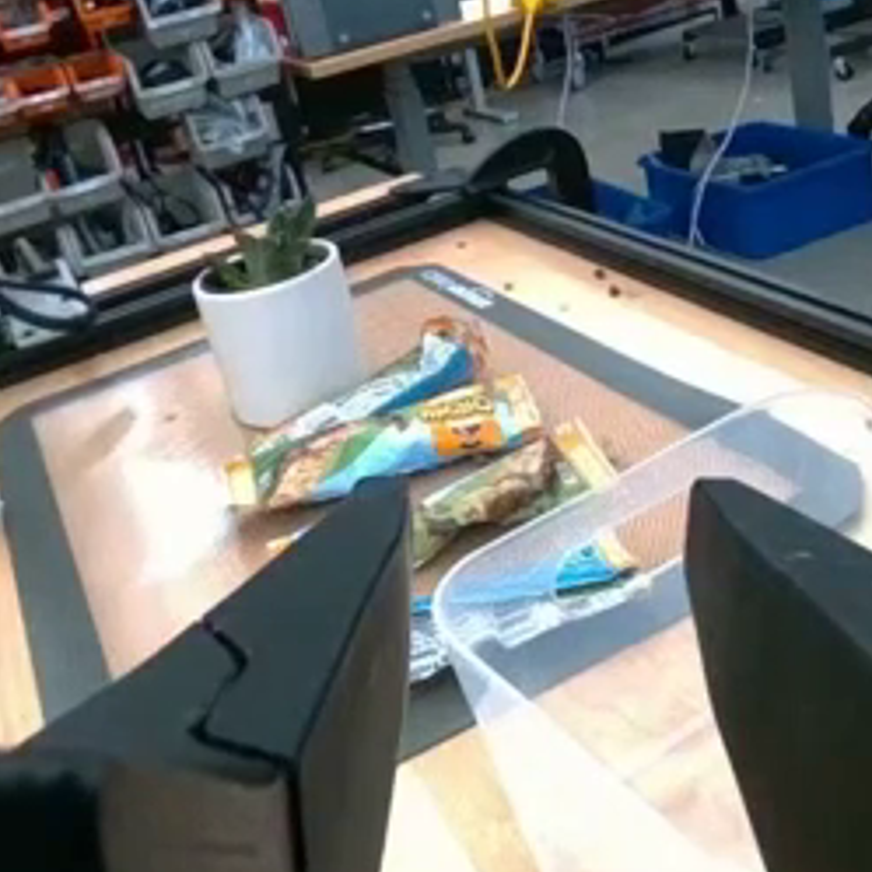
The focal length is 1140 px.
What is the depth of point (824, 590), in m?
0.08
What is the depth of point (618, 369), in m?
0.54
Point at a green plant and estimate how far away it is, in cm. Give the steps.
Position in the image: (278, 253)
Opposite edges: (213, 279), (311, 230)
Size in the image = √((311 − 213)² + (279 − 230)²) = 110 px
Physical size ≈ 5.5 cm
Depth = focal length × physical size ÷ size in the image = 1140 × 5.5 ÷ 110 = 57.0 cm
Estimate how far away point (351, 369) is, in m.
0.57
